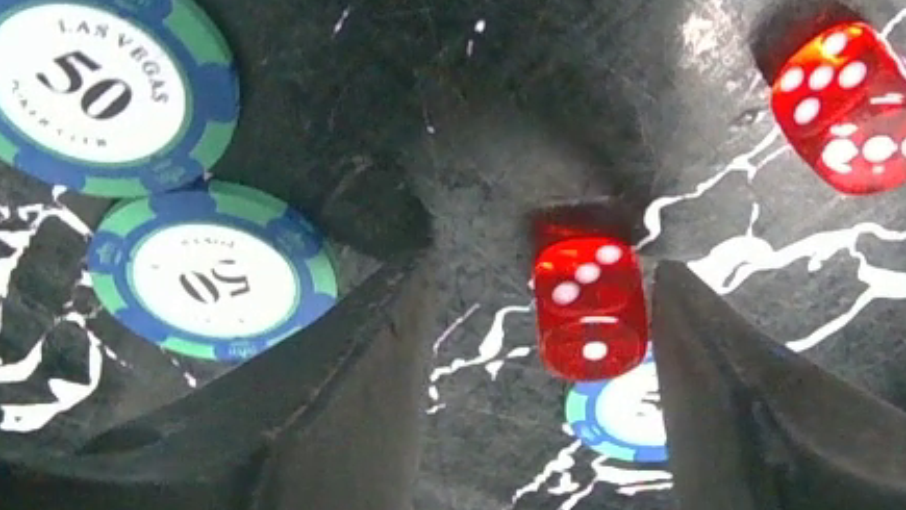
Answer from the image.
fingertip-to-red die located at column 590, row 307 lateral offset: right by 0.008 m
